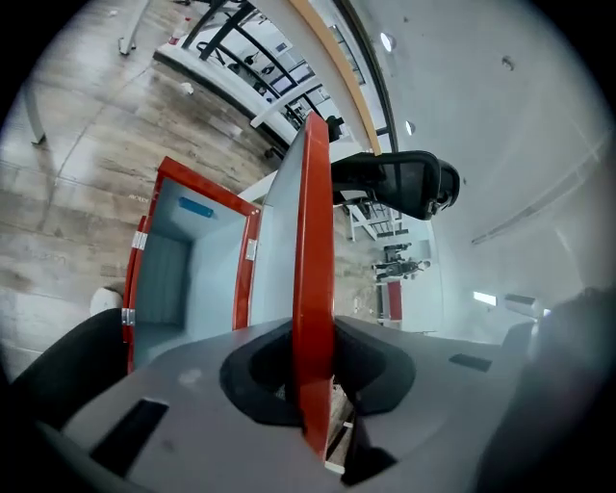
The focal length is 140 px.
Which is nearer to us in this shot, the surface at (247, 267) or the box at (183, 260)?
the surface at (247, 267)

The surface at (252, 266) — depth? Round it. Don't use digits.
twenty-four centimetres

Let me know the depth of the surface at (414, 177). Round it. Don't use digits.
fifty-five centimetres

Depth-wise, which is further back, the surface at (255, 139) or the surface at (447, 226)?
the surface at (447, 226)

What is the distance between the camera and the surface at (189, 160)? Round it. Don't use digits.
fifty-four centimetres

Find the depth of the surface at (363, 312). Round it. Don't use digits.
two hundred seventy-three centimetres

Find the real distance, not the image one, between the surface at (363, 312) and the surface at (247, 267). Round it. Don't use digits.
three hundred four centimetres

